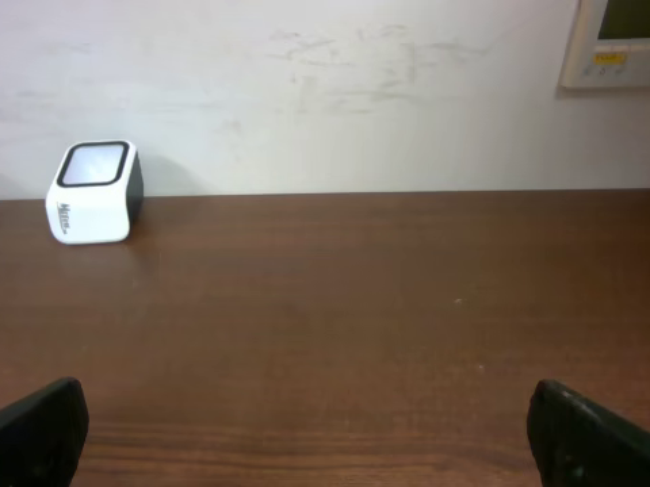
which nearer the spot at (79, 294) or the scuffed white wall @ (347, 95) ... The spot at (79, 294).
the control panel @ (638, 34) depth (from camera) ... 53cm.
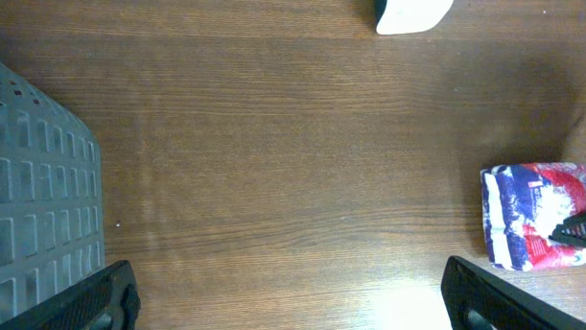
which nearer the basket @ (36, 213) or the spot at (464, 103) ... The basket @ (36, 213).
the spot at (486, 245) depth (from camera) ... 41cm.
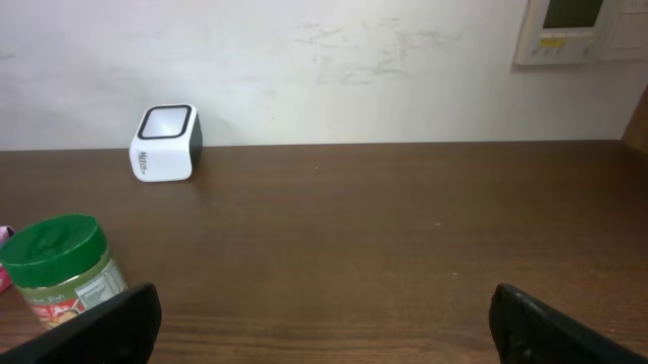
which nearer the white scanner @ (165, 144) or the spot at (278, 256) ... The spot at (278, 256).
the pale wall @ (353, 61) depth (from camera) ... 55cm.
